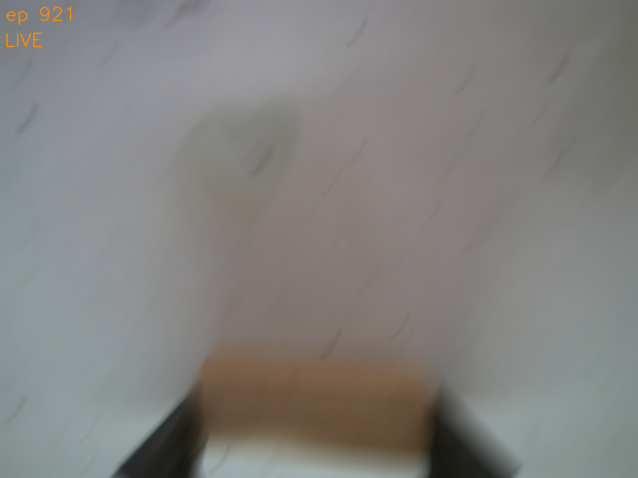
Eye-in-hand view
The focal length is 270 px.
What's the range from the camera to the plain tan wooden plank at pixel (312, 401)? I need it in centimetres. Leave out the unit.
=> 8.0
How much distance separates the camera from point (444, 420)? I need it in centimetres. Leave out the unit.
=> 7.5
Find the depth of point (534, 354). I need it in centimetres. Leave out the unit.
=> 10.1
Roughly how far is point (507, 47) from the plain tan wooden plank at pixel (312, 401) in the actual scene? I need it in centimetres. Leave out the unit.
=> 12.7
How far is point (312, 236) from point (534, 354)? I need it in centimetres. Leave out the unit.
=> 9.4
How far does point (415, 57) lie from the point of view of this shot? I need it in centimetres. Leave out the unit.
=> 9.5
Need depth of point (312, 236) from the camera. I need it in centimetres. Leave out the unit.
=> 9.7
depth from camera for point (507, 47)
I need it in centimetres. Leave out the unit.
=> 9.6
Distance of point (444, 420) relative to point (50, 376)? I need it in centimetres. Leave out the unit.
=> 13.8
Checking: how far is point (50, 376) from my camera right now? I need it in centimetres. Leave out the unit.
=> 9.5
